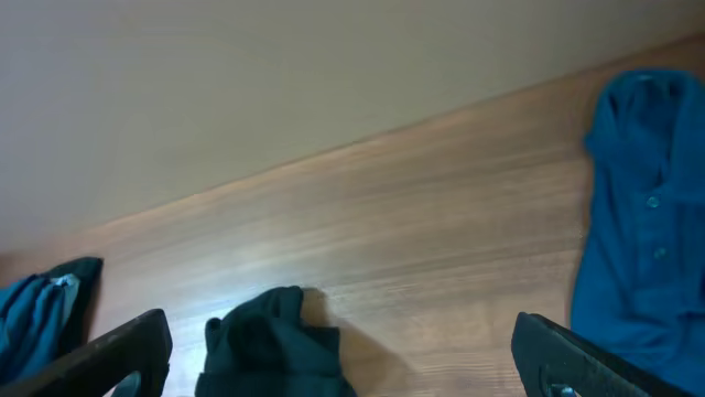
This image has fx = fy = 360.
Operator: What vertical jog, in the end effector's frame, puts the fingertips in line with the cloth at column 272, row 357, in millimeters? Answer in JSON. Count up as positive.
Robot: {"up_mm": -272}
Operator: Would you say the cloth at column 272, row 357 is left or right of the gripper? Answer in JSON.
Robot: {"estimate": "left"}
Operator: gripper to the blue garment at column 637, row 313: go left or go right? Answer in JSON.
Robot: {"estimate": "right"}
